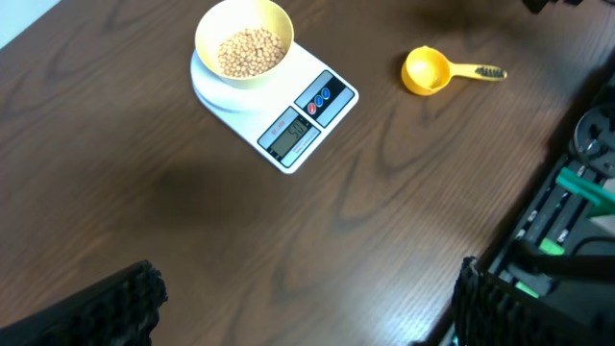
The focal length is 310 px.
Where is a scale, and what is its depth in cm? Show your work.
Pixel: (284, 114)
Edges: (232, 128), (301, 47)
Span in pixels = sqrt((301 - 232)^2 + (128 - 47)^2) = 106 px
Physical span: about 15.2 cm
Depth = focal length * physical span / span in pixels = 310 * 15.2 / 106 = 44.5 cm
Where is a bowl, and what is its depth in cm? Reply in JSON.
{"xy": [242, 18], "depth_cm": 40.6}
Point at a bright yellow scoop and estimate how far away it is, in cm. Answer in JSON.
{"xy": [428, 70], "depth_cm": 43.6}
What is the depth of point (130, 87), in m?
0.46
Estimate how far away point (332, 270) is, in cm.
38.1
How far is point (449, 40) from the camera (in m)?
0.47
